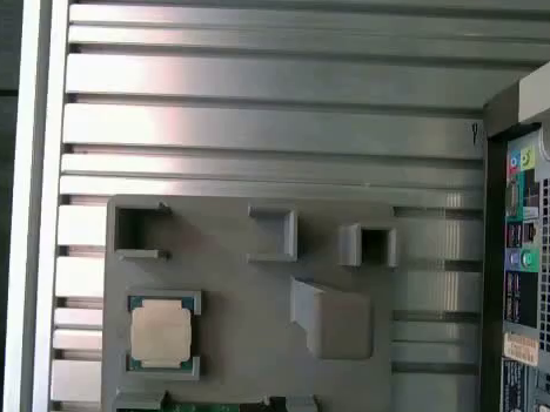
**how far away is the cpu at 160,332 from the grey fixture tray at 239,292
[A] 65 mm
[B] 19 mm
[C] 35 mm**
A

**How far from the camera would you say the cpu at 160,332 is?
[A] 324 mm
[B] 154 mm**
A

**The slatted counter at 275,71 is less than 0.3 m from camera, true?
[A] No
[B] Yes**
A

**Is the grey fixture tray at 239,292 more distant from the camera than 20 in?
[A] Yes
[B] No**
B

